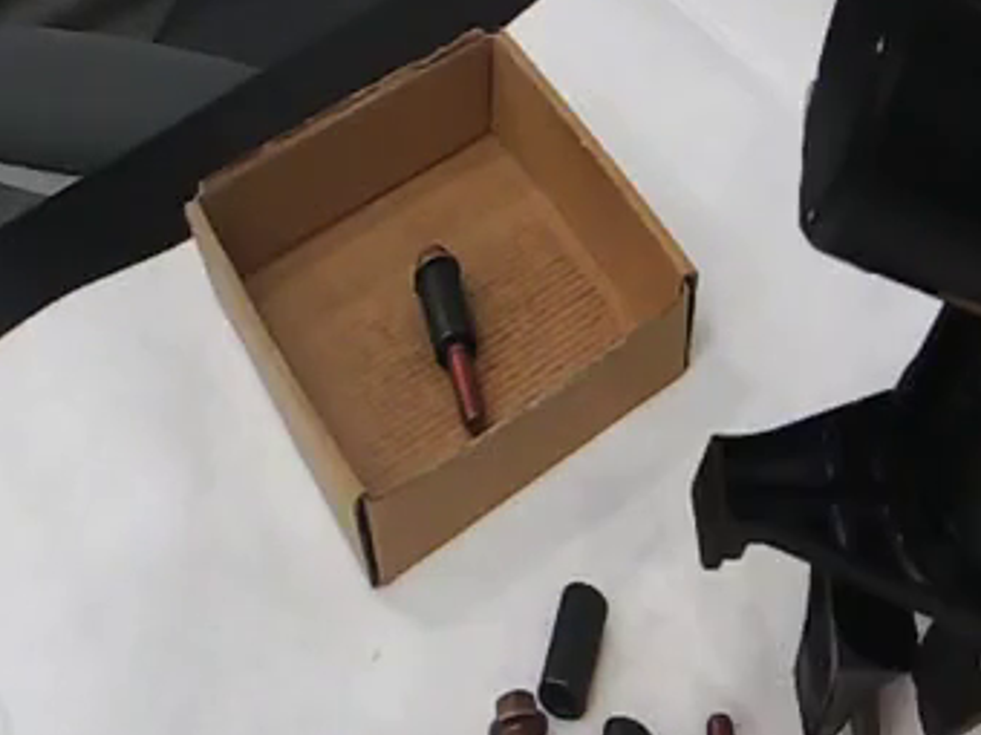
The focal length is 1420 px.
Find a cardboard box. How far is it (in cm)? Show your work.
Location: (538, 430)
Edge pixels: (273, 395), (635, 190)
Apparent size = √((635 − 273)² + (395 − 190)²) = 416 px
True size ≈ 14.3 cm
Distance = focal length × true size ÷ apparent size = 1420 × 14.3 ÷ 416 = 48.8 cm
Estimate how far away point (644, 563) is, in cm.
44.8
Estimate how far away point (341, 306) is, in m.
0.524
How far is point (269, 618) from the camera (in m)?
0.444
